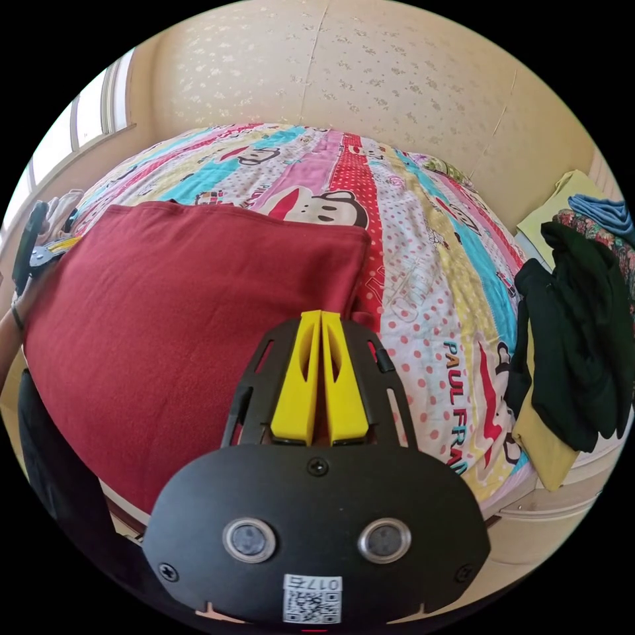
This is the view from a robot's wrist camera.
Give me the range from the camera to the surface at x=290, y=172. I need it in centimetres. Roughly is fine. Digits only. 37
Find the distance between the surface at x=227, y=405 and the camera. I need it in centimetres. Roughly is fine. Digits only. 11
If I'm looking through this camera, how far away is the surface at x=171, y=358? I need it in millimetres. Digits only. 121
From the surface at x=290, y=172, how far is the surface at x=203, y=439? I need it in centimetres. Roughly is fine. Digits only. 53
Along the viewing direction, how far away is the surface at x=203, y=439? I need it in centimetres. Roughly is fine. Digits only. 10
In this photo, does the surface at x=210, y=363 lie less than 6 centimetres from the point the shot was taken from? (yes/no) No.
